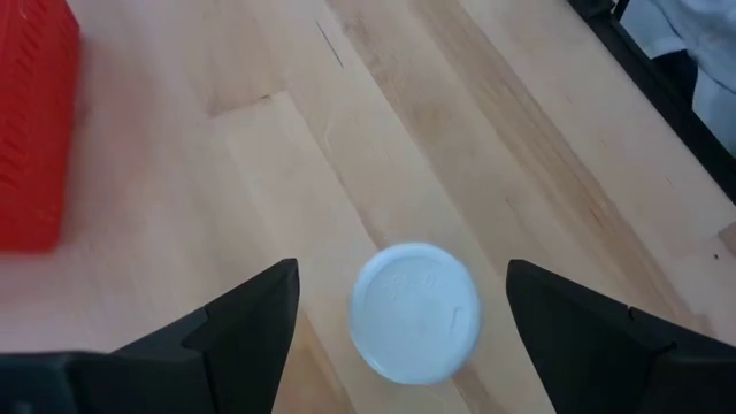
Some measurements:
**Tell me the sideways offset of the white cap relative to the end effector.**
right 0.3 centimeters

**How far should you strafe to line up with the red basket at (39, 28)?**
left 15.4 centimeters

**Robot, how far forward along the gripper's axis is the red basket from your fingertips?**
8.0 centimeters

